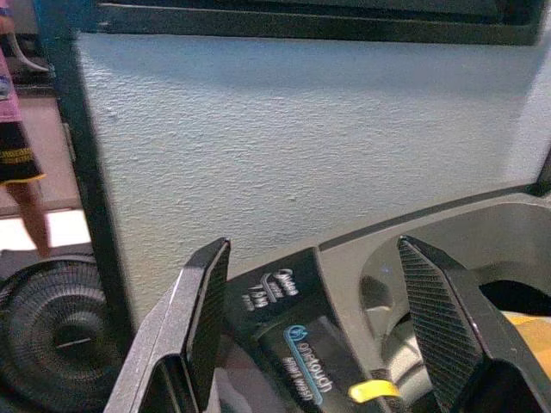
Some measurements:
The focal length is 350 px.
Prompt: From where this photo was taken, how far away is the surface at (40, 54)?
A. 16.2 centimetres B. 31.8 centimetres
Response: B.

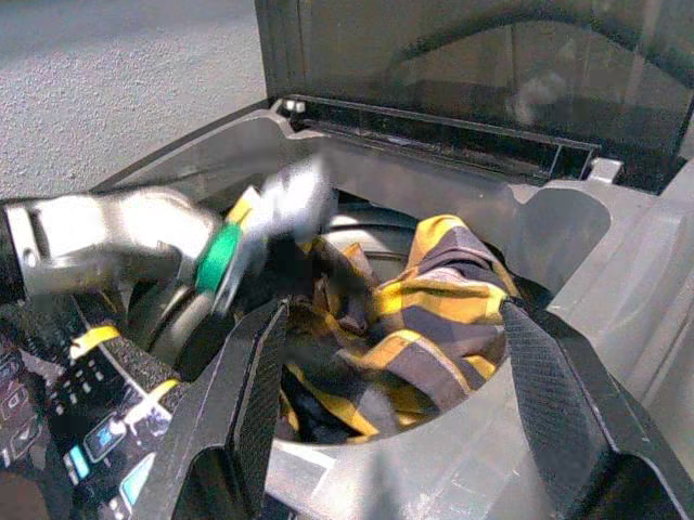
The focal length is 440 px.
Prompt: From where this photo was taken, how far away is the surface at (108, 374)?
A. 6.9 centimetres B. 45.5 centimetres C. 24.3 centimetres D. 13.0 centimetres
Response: C.

